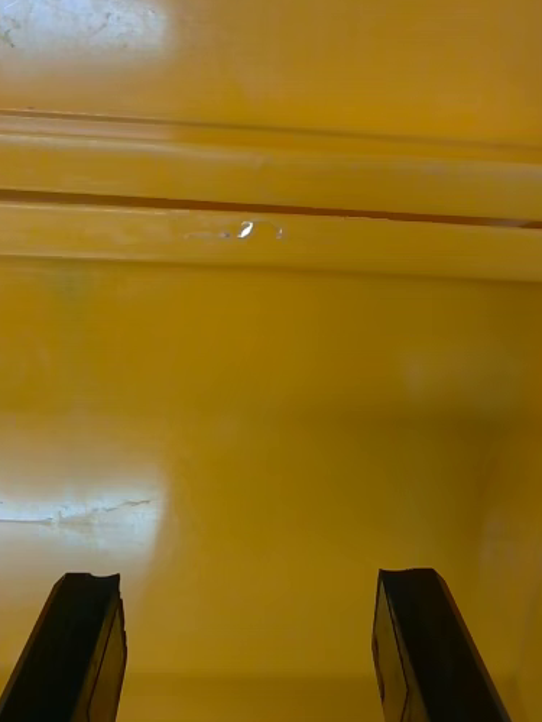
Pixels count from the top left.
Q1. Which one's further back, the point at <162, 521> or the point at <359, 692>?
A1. My answer is the point at <359, 692>.

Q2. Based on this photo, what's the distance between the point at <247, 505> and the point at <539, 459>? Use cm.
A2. Somewhere around 13.4 cm.

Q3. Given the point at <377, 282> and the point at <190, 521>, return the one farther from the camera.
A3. That's the point at <190, 521>.

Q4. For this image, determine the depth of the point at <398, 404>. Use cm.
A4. Maybe 24.8 cm.

